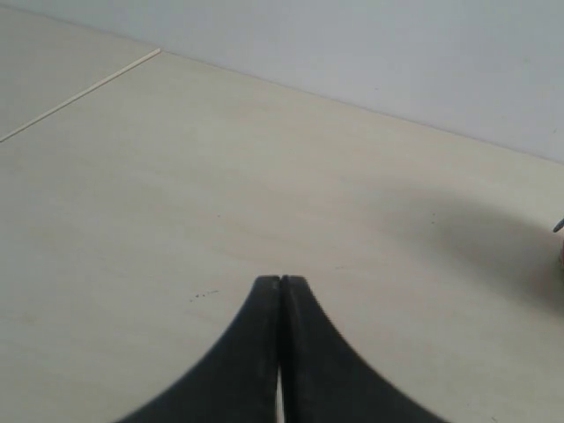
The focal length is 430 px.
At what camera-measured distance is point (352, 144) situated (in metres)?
0.579

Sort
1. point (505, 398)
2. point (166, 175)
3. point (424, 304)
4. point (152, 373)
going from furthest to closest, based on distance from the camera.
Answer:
point (166, 175) > point (424, 304) > point (505, 398) > point (152, 373)

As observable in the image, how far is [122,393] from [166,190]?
0.206 meters

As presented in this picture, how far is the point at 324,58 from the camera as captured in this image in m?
0.659

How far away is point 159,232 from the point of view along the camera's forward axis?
381 mm

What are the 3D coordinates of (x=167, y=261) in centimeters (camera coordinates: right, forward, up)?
(-9.2, 35.5, -5.7)

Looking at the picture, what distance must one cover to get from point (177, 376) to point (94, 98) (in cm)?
40.0

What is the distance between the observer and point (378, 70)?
647 mm

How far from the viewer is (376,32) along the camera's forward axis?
2.027ft

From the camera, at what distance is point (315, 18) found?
2.066 feet

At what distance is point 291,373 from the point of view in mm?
84

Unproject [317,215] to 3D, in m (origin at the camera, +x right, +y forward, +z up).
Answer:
(0.038, 0.440, -0.025)

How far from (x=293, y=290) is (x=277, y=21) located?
60.9cm

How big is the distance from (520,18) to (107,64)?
568 mm

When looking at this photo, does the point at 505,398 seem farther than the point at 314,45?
No

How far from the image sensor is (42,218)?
14.57 inches

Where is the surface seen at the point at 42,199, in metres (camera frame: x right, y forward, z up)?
(-0.211, 0.388, -0.007)

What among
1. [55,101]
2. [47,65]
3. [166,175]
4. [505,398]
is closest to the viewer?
[505,398]

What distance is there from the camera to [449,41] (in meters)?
0.600

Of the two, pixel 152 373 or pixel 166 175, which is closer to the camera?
pixel 152 373

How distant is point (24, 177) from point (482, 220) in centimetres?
47.2

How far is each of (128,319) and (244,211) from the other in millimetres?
154

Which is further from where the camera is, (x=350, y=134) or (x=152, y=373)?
(x=350, y=134)
